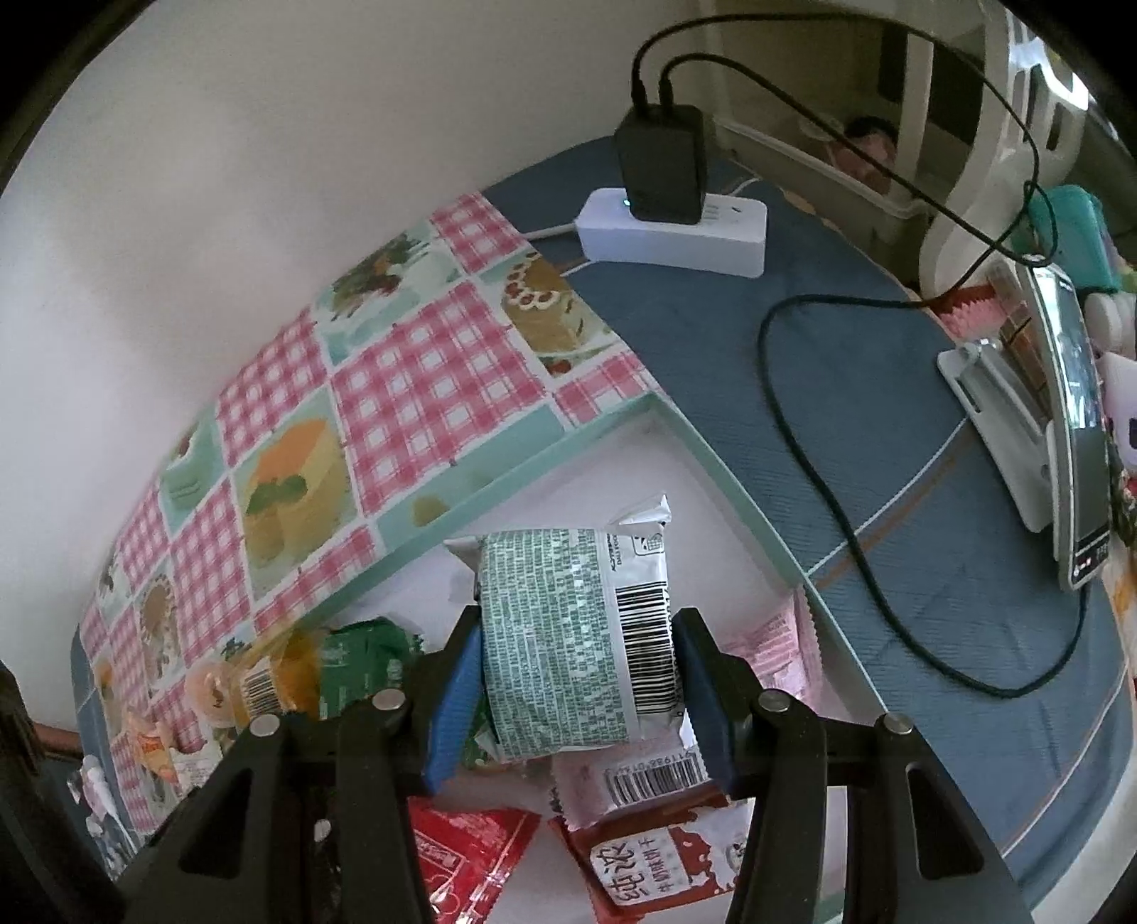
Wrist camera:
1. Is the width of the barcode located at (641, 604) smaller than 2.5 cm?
Yep
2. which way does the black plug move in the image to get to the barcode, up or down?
Down
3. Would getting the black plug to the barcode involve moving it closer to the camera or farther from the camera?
Closer
